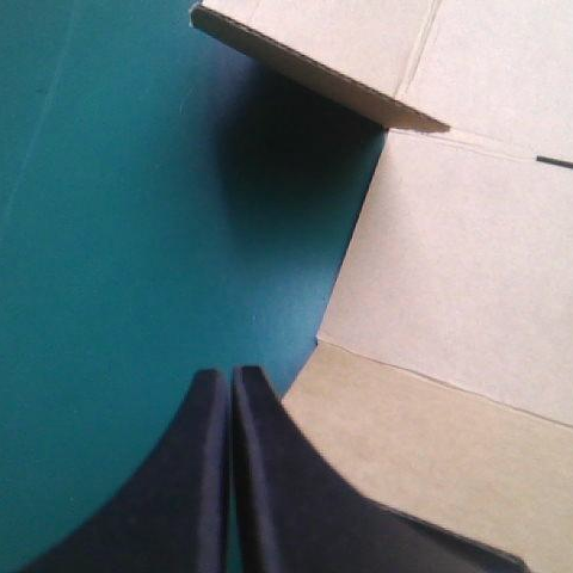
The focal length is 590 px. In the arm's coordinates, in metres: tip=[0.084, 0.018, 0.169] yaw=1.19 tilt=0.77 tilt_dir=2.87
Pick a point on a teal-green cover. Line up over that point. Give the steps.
Teal-green cover: at (25, 239)
Spot straight below the gripper: (258, 452)
Offset right in the image ≈ -0.097 m
Offset up in the image ≈ 0.092 m
Image right, in the arm's axes = (cos(yaw), sin(yaw)) = (cos(1.19), sin(1.19)) = (0.372, 0.928)
Image up, in the arm's axes = (-sin(yaw), cos(yaw)) = (-0.928, 0.372)
Move = offset right * image right + offset up * image up = -0.097 * (0.372, 0.928) + 0.092 * (-0.928, 0.372) = (-0.121, -0.056) m
Target = tip + move = (0.084, 0.018) + (-0.121, -0.056) = (-0.037, -0.038) m
Distance to move = sqrt((-0.121)^2 + (-0.056)^2) = 0.133 m
Lined up before moving (within 0.02 m)? 0.133 >= 0.02, so no
